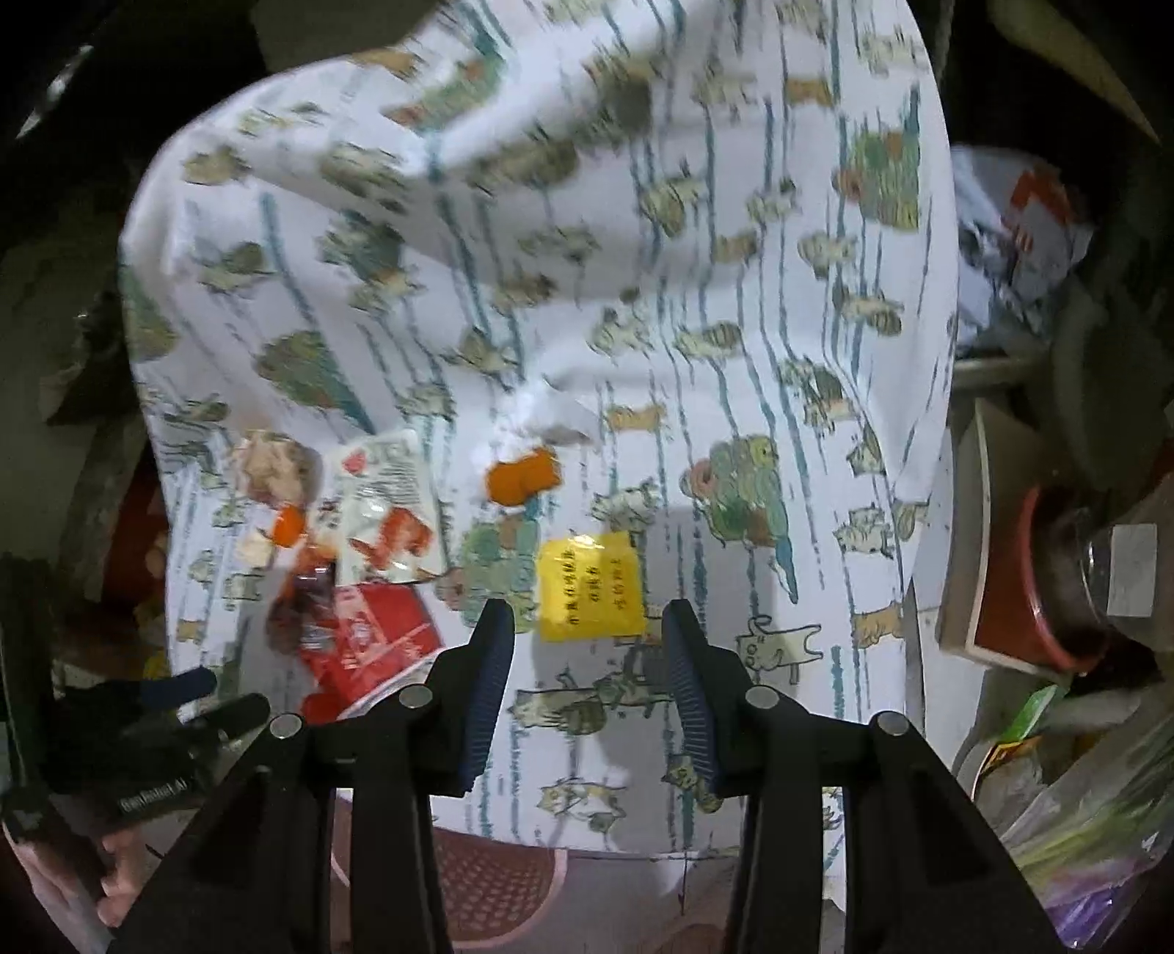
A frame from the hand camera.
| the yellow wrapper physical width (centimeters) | 6 |
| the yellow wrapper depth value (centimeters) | 26 |
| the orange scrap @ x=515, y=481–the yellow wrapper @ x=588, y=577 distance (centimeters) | 7 |
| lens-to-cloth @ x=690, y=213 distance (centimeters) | 22 |
